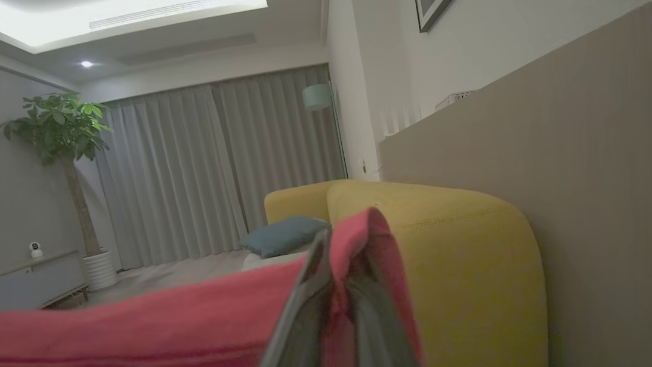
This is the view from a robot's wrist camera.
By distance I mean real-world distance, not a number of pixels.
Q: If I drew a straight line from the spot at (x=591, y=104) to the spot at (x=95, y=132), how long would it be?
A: That's roughly 3841 millimeters.
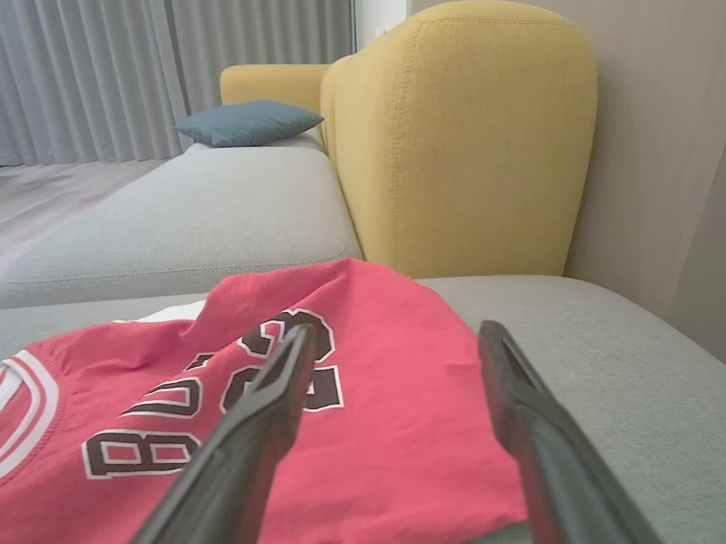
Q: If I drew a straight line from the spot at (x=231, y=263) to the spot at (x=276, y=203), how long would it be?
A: That's roughly 242 millimeters.
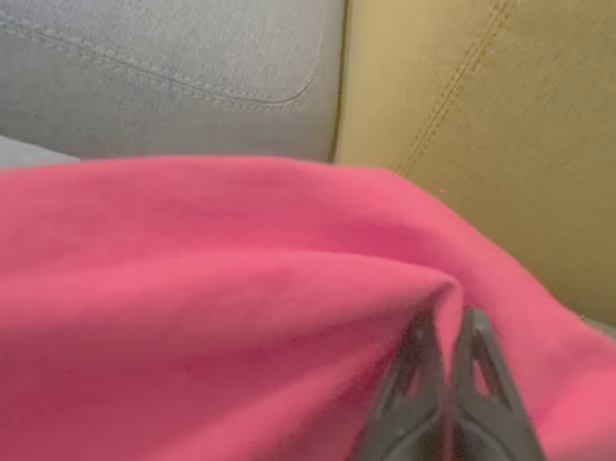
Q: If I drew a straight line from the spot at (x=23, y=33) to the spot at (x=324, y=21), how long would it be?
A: That's roughly 220 millimeters.
